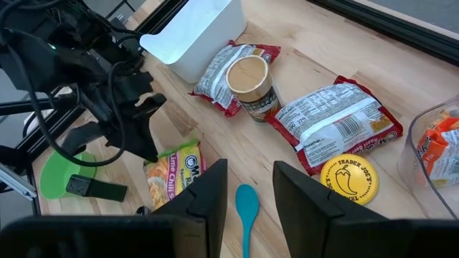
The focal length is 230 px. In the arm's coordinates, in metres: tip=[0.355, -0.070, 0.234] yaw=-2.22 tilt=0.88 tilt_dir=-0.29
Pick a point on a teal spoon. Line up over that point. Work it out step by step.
Teal spoon: at (247, 203)
Going straight down, the gripper lands at: (308, 217)
Offset right in the image ~ -0.083 m
Offset up in the image ~ 0.021 m
Image right, in the arm's axes = (cos(yaw), sin(yaw)) = (cos(-2.22), sin(-2.22)) = (-0.605, -0.797)
Image up, in the arm's axes = (-sin(yaw), cos(yaw)) = (0.797, -0.605)
Move = offset right * image right + offset up * image up = -0.083 * (-0.605, -0.797) + 0.021 * (0.797, -0.605) = (0.067, 0.053) m
Target = tip + move = (0.355, -0.070) + (0.067, 0.053) = (0.422, -0.017) m
Distance to move = sqrt(0.067**2 + 0.053**2) = 0.085 m
Already lined up (within 0.02 m)? 0.085 >= 0.02, so no
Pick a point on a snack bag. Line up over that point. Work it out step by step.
Snack bag: at (337, 122)
Going straight down, the gripper lands at: (308, 217)
Offset right in the image ~ 0.055 m
Offset up in the image ~ 0.107 m
Image right, in the arm's axes = (cos(yaw), sin(yaw)) = (cos(-2.22), sin(-2.22)) = (-0.605, -0.797)
Image up, in the arm's axes = (-sin(yaw), cos(yaw)) = (0.797, -0.605)
Move = offset right * image right + offset up * image up = 0.055 * (-0.605, -0.797) + 0.107 * (0.797, -0.605) = (0.052, -0.109) m
Target = tip + move = (0.355, -0.070) + (0.052, -0.109) = (0.407, -0.179) m
Distance to move = sqrt(0.052**2 + (-0.109)**2) = 0.121 m
Already lined up (within 0.02 m)? 0.121 >= 0.02, so no
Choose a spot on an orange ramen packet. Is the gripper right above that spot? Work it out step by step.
Orange ramen packet: at (439, 142)
Going straight down, the gripper lands at: (308, 217)
Offset right in the image ~ 0.128 m
Offset up in the image ~ 0.050 m
Image right, in the arm's axes = (cos(yaw), sin(yaw)) = (cos(-2.22), sin(-2.22)) = (-0.605, -0.797)
Image up, in the arm's axes = (-sin(yaw), cos(yaw)) = (0.797, -0.605)
Move = offset right * image right + offset up * image up = 0.128 * (-0.605, -0.797) + 0.050 * (0.797, -0.605) = (-0.038, -0.132) m
Target = tip + move = (0.355, -0.070) + (-0.038, -0.132) = (0.317, -0.202) m
Distance to move = sqrt((-0.038)**2 + (-0.132)**2) = 0.137 m
Lined up (within 0.02 m)? 0.137 >= 0.02, so no
